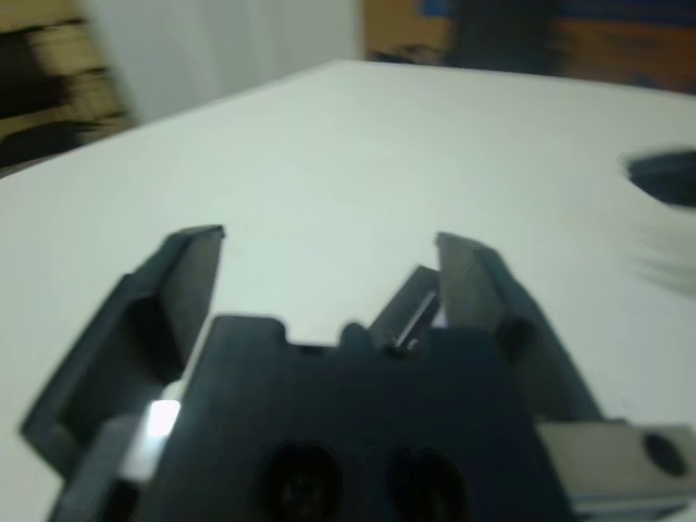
**Question:** What's the camera depth reading for the spot at pixel 126,84?
Options: 117 cm | 375 cm | 209 cm
**Answer:** 209 cm

**Question:** What's the depth of the spot at pixel 330,237 in this frame?
Options: 15 cm | 27 cm
**Answer:** 27 cm

**Question:** The spot at pixel 101,109 is it farther from camera than the spot at pixel 472,199?
Options: Yes | No
**Answer:** Yes

